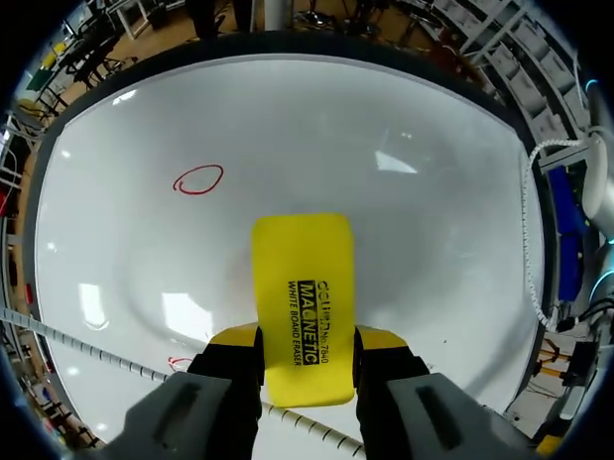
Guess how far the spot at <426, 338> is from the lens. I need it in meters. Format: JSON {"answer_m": 0.146}
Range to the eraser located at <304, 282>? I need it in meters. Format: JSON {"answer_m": 0.090}
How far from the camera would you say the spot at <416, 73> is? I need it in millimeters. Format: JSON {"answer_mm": 188}
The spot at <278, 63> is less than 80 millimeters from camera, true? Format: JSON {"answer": false}
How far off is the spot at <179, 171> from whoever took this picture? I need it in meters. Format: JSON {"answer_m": 0.145}
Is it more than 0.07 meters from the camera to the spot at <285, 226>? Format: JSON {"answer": true}
